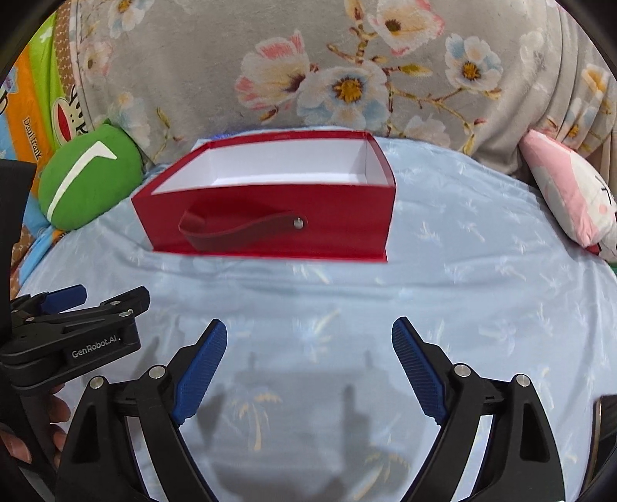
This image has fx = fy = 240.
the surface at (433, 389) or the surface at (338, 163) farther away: the surface at (338, 163)
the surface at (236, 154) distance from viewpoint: 43.2 centimeters
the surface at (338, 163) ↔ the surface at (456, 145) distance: 34.7 centimeters
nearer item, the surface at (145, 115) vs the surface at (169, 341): the surface at (169, 341)
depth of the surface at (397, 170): 43.0 centimeters
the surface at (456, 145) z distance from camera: 48.2 centimeters
